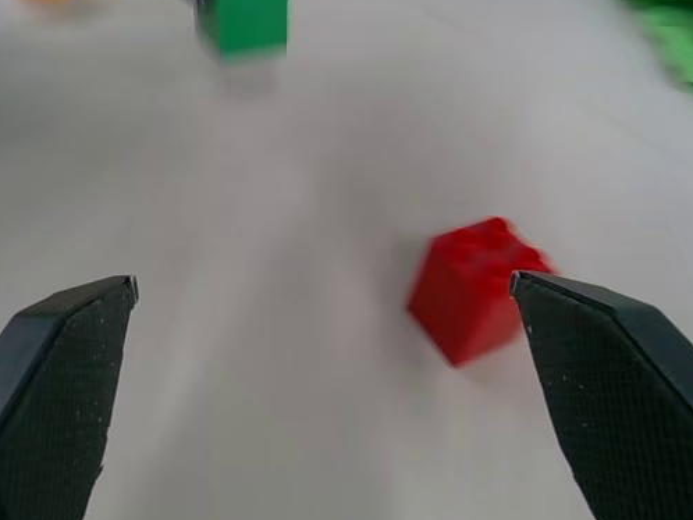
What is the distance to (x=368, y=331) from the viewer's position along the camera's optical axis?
8.11 inches

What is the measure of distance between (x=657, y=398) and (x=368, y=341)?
0.14m

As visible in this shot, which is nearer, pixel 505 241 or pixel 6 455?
pixel 6 455

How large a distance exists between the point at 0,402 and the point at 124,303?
38mm

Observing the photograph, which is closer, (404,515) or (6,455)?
(6,455)

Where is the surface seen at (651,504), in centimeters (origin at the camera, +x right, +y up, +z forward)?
(3.6, -2.9, 6.8)

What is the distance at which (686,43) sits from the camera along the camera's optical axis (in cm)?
42.6

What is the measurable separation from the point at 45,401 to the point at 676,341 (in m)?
0.08

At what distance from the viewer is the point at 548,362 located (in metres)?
0.09

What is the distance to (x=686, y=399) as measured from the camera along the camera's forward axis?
0.06 meters

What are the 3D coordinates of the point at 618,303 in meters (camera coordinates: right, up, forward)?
(0.038, -0.006, 0.079)

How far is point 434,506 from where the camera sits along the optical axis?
0.16m

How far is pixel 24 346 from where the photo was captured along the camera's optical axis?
0.07m

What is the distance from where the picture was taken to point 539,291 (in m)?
0.10

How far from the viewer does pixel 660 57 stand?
42.4cm

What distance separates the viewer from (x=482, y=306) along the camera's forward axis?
177mm

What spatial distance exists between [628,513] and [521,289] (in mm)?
41

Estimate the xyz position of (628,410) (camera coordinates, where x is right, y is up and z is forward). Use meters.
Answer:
(0.035, -0.019, 0.072)

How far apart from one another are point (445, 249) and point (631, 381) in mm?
117

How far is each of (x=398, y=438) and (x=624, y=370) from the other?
115 mm
